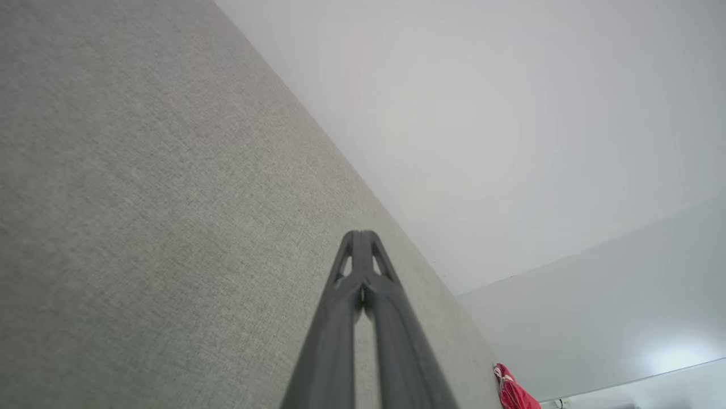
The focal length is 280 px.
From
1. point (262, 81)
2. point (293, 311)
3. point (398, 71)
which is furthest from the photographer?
point (398, 71)

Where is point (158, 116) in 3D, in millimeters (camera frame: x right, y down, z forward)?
(-142, -55, 192)

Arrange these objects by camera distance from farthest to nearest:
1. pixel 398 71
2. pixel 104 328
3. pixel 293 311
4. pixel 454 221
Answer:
pixel 454 221 > pixel 398 71 > pixel 293 311 > pixel 104 328

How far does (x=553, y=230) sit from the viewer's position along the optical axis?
2.262 ft

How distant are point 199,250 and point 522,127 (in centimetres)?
60.4

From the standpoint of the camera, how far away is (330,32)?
513 millimetres

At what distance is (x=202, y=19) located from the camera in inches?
12.32

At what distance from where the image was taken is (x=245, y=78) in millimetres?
317

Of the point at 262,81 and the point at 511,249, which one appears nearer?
the point at 262,81

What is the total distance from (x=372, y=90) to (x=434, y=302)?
41.1 centimetres

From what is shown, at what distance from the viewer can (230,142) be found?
9.30 inches

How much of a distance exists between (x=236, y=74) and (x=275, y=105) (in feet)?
0.179

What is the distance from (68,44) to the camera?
0.544 ft

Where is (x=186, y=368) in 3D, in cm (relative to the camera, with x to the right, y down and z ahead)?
(-9.0, 9.0, 14.0)

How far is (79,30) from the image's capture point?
177 millimetres

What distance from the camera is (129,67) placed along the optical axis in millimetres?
195

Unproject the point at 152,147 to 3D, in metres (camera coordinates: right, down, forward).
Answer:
(-0.135, -0.031, 0.177)

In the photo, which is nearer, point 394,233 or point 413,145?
point 394,233

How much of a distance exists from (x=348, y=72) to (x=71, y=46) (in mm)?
439

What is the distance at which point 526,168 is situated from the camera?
0.608 m

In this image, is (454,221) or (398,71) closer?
(398,71)

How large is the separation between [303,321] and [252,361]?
0.151ft

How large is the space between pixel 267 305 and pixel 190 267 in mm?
57
